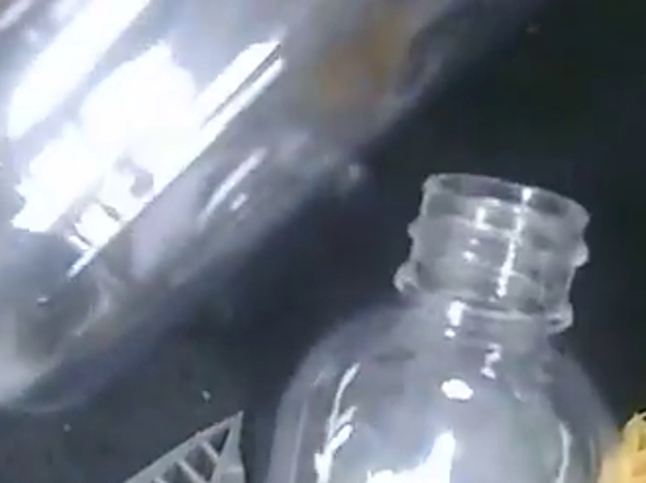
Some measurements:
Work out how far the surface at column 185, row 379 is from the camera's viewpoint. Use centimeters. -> 17.1
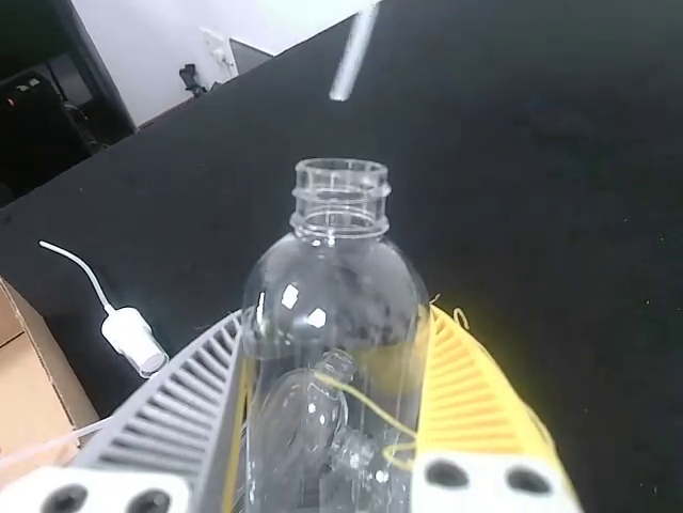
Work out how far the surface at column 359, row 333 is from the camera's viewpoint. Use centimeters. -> 10.9
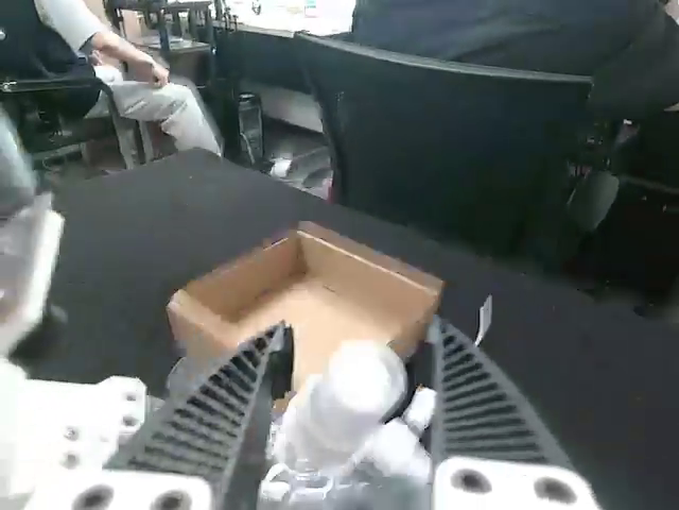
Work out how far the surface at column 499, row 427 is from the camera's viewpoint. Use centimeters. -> 9.0
